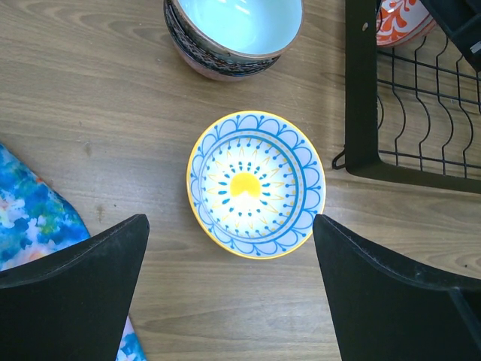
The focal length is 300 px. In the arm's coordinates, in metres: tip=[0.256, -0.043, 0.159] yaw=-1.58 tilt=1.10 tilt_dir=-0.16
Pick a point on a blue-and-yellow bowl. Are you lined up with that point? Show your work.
Blue-and-yellow bowl: pixel (256, 182)
Spot straight below the gripper: (205, 228)
Error right in the image ≈ 0.057 m
Error up in the image ≈ 0.048 m
Image right, in the arm's axes = (cos(yaw), sin(yaw)) = (cos(-1.58), sin(-1.58)) = (-0.009, -1.000)
Image up, in the arm's axes = (-sin(yaw), cos(yaw)) = (1.000, -0.009)
Move = error right × image right + error up × image up = 0.057 × (-0.009, -1.000) + 0.048 × (1.000, -0.009) = (0.047, -0.057) m
Target = tip + move = (0.256, -0.043) + (0.047, -0.057) = (0.303, -0.100) m
Length of the move = √(0.047² + (-0.057)²) = 0.074 m
Lined up (within 0.02 m)? 0.074 ≥ 0.02, so no
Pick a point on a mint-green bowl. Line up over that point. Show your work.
Mint-green bowl: pixel (234, 31)
Spot straight below the gripper: (205, 228)
Error right in the image ≈ 0.023 m
Error up in the image ≈ 0.178 m
Image right, in the arm's axes = (cos(yaw), sin(yaw)) = (cos(-1.58), sin(-1.58)) = (-0.009, -1.000)
Image up, in the arm's axes = (-sin(yaw), cos(yaw)) = (1.000, -0.009)
Move = error right × image right + error up × image up = 0.023 × (-0.009, -1.000) + 0.178 × (1.000, -0.009) = (0.178, -0.025) m
Target = tip + move = (0.256, -0.043) + (0.178, -0.025) = (0.434, -0.068) m
Length of the move = √(0.178² + (-0.025)²) = 0.180 m
Already lined up (within 0.02 m)? 0.180 ≥ 0.02, so no
